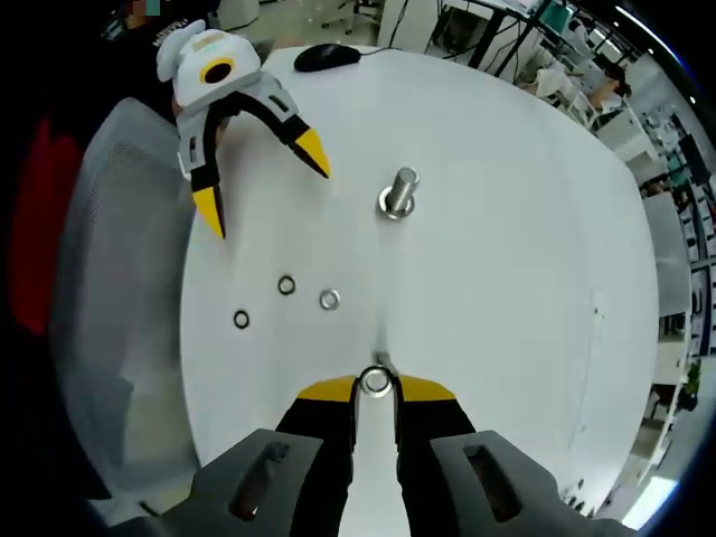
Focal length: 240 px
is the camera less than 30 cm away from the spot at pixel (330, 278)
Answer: yep
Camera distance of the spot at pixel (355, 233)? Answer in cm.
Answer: 23.2 cm
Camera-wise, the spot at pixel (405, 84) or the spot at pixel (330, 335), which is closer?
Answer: the spot at pixel (330, 335)
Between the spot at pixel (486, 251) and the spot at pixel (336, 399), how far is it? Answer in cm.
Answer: 22.9 cm
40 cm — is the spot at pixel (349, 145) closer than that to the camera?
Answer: yep
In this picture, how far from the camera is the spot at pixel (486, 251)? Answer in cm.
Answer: 24.2 cm
